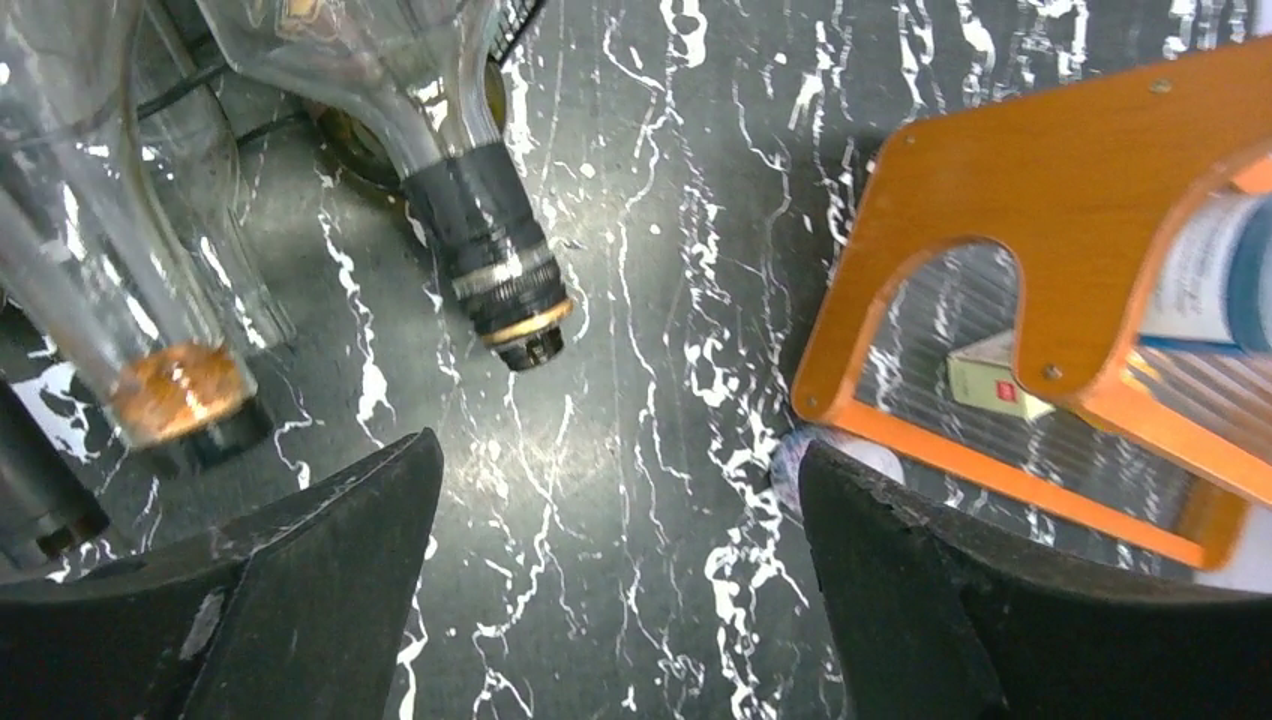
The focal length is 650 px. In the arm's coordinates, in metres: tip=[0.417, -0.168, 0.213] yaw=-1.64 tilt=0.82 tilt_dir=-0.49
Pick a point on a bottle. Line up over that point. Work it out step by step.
Bottle: pixel (1208, 315)
Going straight down, the gripper lands at: (464, 350)
Gap right in the picture ≈ 0.247 m
Gap up in the picture ≈ 0.022 m
Picture right, in the arm's axes = (cos(yaw), sin(yaw)) = (cos(-1.64), sin(-1.64)) = (-0.069, -0.998)
Picture up, in the arm's axes = (-sin(yaw), cos(yaw)) = (0.998, -0.069)
Move = gap right * picture right + gap up * picture up = 0.247 * (-0.069, -0.998) + 0.022 * (0.998, -0.069) = (0.005, -0.248) m
Target = tip + move = (0.417, -0.168) + (0.005, -0.248) = (0.422, -0.416) m
Distance to move = sqrt(0.005^2 + (-0.248)^2) = 0.248 m
Lined up already (within 0.02 m)? 0.248 >= 0.02, so no
